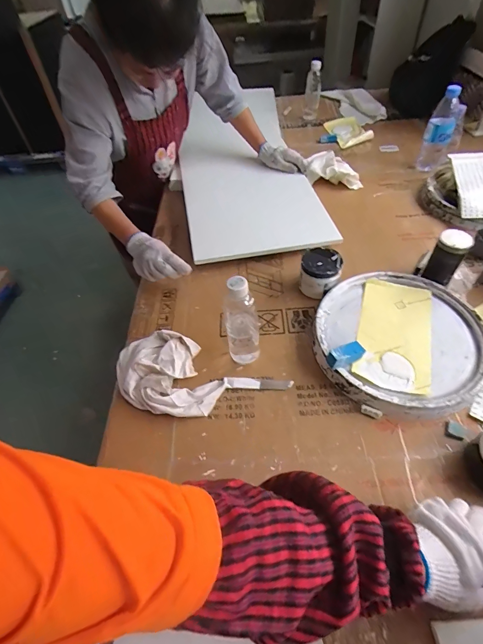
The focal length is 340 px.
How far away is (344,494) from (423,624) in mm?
245

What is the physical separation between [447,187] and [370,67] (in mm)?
1110

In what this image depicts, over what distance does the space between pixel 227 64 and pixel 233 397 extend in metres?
0.793

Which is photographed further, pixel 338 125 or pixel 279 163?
pixel 338 125

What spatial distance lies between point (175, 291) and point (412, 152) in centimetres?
88.6

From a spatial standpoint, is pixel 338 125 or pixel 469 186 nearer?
pixel 469 186

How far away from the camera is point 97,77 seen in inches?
24.88

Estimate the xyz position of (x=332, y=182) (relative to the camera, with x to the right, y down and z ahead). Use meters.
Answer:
(0.253, -0.390, 0.941)

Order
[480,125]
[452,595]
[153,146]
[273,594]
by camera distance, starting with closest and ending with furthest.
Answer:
1. [273,594]
2. [452,595]
3. [153,146]
4. [480,125]

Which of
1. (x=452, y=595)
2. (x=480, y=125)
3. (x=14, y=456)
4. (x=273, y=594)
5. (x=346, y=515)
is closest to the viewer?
(x=14, y=456)

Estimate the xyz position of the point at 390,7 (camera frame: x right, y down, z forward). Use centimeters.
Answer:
(62.2, -131.7, 141.1)

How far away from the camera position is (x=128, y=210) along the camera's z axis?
3.535 feet

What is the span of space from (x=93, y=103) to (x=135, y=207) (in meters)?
0.411

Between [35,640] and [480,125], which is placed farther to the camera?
[480,125]

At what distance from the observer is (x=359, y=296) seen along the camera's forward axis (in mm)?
675

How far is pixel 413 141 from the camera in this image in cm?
110.3

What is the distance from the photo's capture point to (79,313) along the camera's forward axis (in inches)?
62.27

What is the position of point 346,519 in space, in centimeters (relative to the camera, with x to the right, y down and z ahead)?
(8.7, 16.5, 28.2)

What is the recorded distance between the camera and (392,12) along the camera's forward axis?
1420 millimetres

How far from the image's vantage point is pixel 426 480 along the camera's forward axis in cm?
48.3

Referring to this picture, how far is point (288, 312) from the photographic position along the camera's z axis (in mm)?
690

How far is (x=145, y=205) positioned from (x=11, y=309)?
1.035 meters

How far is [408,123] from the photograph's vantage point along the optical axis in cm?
116.6
